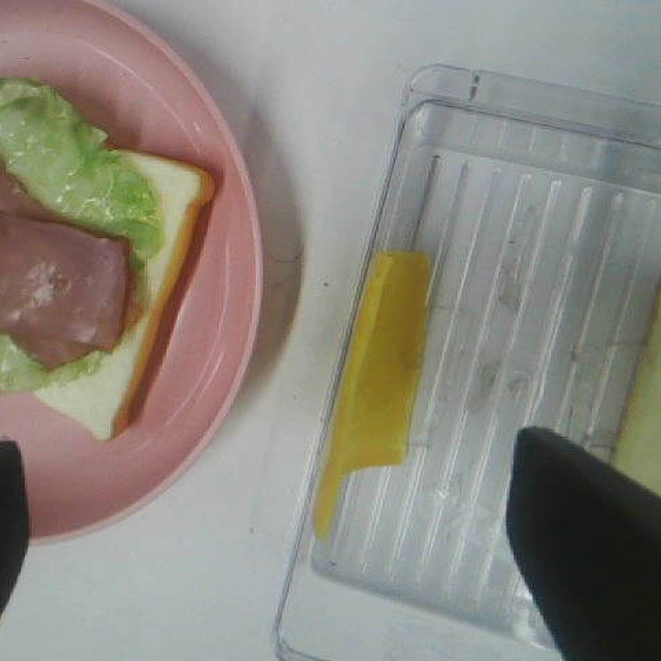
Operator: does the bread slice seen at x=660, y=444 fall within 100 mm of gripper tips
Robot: no
